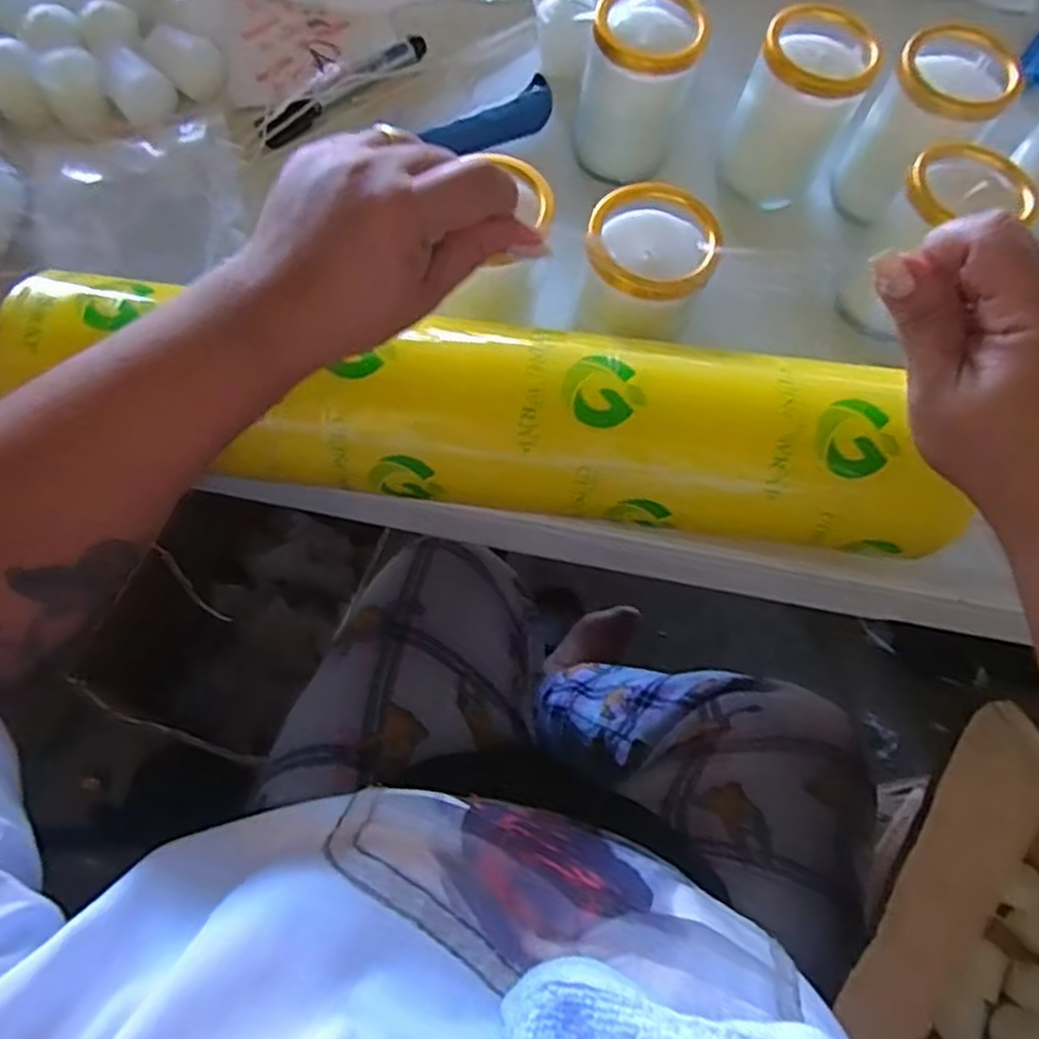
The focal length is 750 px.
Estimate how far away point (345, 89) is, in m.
0.521
